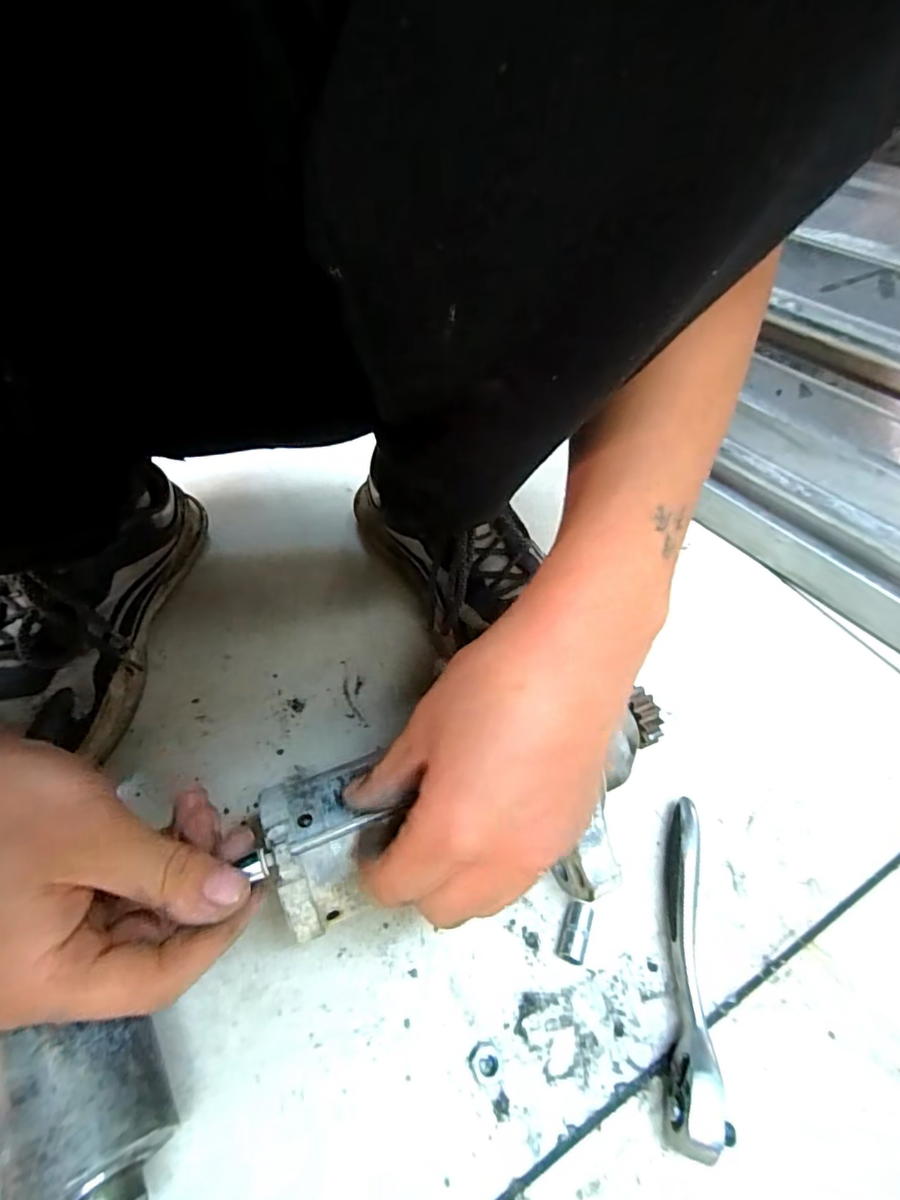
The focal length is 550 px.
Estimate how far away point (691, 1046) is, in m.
0.26
